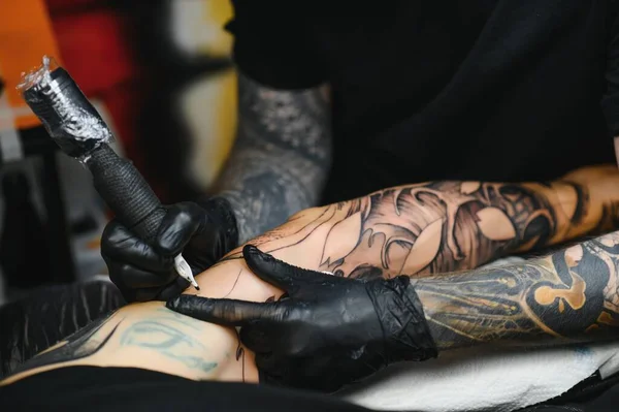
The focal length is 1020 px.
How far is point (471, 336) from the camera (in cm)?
80.3
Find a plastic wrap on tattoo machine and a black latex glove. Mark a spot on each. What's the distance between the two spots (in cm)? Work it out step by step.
Plastic wrap on tattoo machine: at (64, 109), depth ≈ 75.6 cm
Black latex glove: at (320, 324), depth ≈ 76.0 cm
Gap across the image ≈ 24.7 cm
Depth gap = 76.0 − 75.6 = 0.4 cm
Straight-line distance = √(gap across the image² + depth gap²) = √(24.7² + 0.4²) = 24.7 cm
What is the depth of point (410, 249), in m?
0.884
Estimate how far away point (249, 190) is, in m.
1.030
